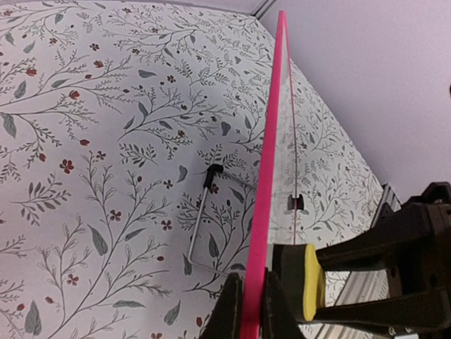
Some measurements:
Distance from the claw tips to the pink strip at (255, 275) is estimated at 11 millimeters.
